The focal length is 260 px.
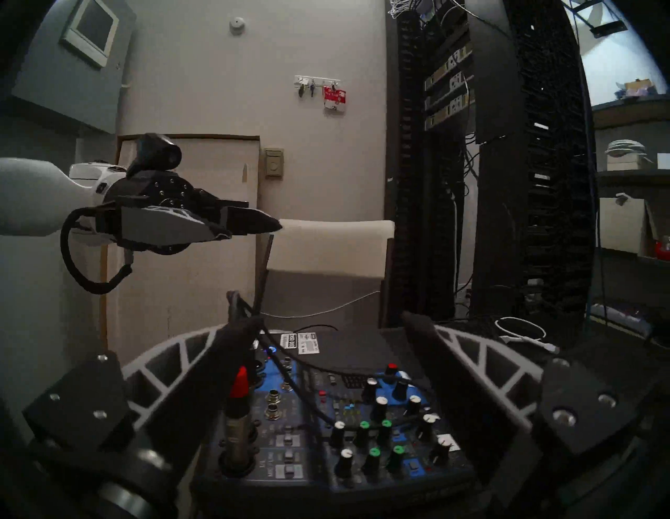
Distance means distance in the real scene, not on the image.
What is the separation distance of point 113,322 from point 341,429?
3.663 feet

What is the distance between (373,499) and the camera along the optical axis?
0.439 ft

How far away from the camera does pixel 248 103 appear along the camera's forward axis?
3.503 ft

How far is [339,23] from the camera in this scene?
1.09m

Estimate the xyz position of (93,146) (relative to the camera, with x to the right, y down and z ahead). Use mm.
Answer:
(-1071, -485, 934)

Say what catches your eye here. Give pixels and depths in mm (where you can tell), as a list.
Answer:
- audio mixer (337, 427): 172 mm
- red band (239, 384)

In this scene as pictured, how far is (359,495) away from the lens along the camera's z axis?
0.13 meters

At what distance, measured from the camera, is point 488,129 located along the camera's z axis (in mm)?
547

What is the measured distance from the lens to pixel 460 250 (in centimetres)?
125.0

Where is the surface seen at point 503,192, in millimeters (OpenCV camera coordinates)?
(382, -137, 527)

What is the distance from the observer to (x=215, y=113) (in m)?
1.05

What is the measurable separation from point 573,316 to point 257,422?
79.1 centimetres

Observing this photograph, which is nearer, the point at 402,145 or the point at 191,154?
the point at 191,154

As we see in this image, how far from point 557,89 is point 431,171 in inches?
25.61

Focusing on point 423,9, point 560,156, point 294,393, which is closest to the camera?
point 294,393

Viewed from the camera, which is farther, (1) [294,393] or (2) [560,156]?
(2) [560,156]

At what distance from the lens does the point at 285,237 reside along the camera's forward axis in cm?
96.8

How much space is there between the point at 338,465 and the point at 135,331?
1.07m
